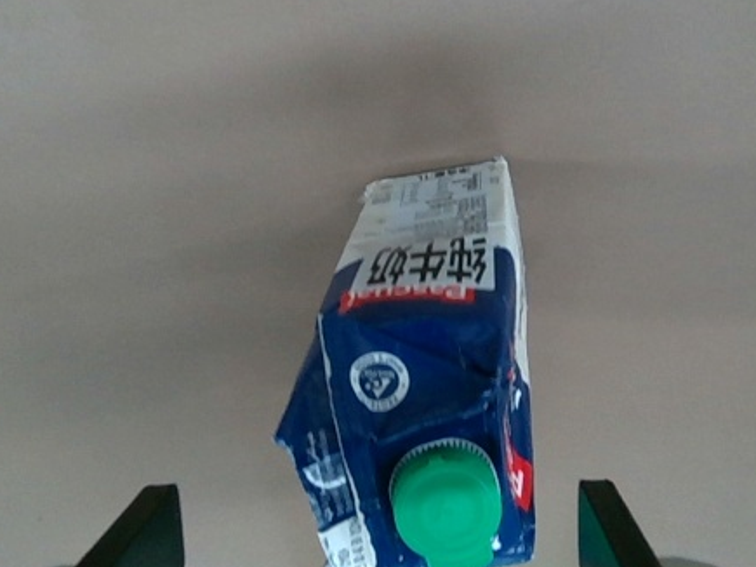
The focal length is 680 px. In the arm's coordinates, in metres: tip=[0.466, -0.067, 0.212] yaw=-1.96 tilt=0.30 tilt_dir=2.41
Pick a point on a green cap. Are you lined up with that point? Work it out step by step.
Green cap: pixel (445, 493)
Where the gripper would land: (394, 426)
Offset right in the image ≈ 0.015 m
Offset up in the image ≈ -0.018 m
Image right, in the arm's axes = (cos(yaw), sin(yaw)) = (cos(-1.96), sin(-1.96)) = (-0.379, -0.925)
Image up, in the arm's axes = (-sin(yaw), cos(yaw)) = (0.925, -0.379)
Move = offset right × image right + offset up × image up = 0.015 × (-0.379, -0.925) + (-0.018) × (0.925, -0.379) = (-0.022, -0.007) m
New position = tip + move = (0.466, -0.067) + (-0.022, -0.007) = (0.444, -0.074) m
Distance to move = √((-0.022)² + (-0.007)²) = 0.023 m
Lined up (within 0.02 m)? 0.023 ≥ 0.02, so no
